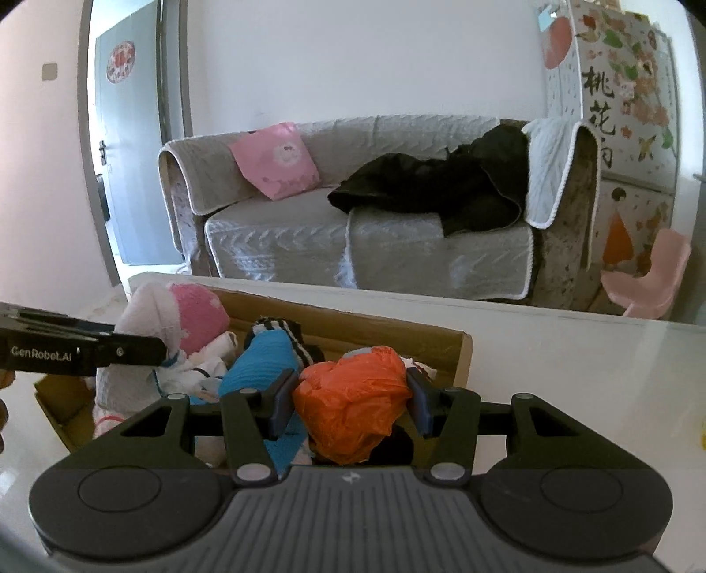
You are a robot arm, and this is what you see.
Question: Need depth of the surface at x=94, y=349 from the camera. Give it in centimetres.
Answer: 12.6

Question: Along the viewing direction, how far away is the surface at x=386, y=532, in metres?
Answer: 0.041

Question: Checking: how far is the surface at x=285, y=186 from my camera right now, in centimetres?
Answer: 135.9

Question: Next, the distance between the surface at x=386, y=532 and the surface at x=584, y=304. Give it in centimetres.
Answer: 136.1

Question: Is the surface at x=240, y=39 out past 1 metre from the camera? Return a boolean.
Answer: True

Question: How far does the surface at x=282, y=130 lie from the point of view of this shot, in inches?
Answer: 54.7

